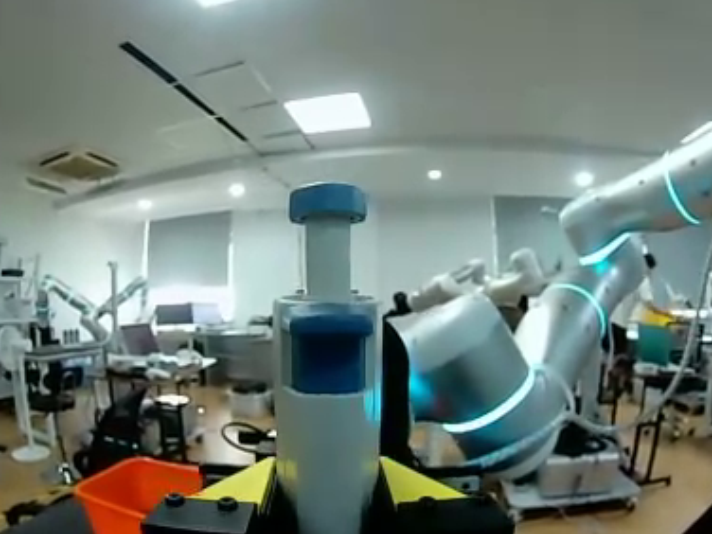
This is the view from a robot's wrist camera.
The distance from the camera to the surface at (188, 19) is 177 cm.
The distance from the camera to the surface at (618, 453) is 158 cm.
The distance from the camera to the surface at (89, 38) is 167 cm.
The distance from the camera to the surface at (245, 241) is 560 cm.
The distance from the camera to the surface at (31, 324) is 367 cm.
The distance from the camera to the surface at (315, 61) is 239 cm.
